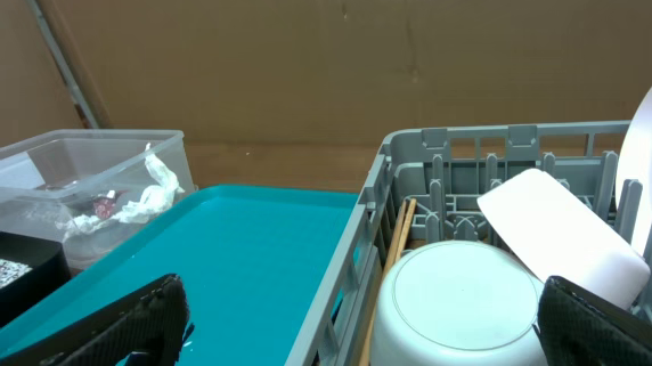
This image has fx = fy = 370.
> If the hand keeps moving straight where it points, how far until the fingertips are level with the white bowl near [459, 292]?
0.087 m
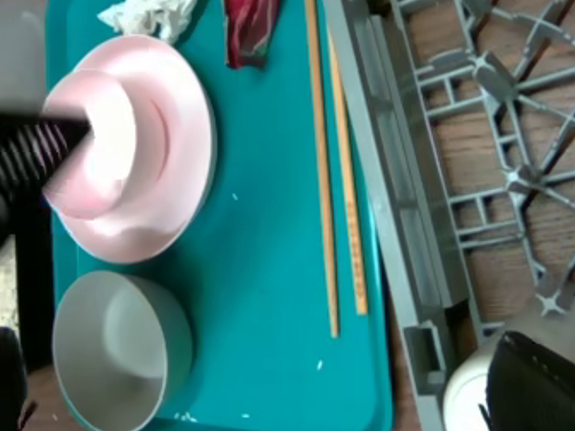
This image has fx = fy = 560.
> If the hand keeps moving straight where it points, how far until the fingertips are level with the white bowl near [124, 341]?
0.284 m
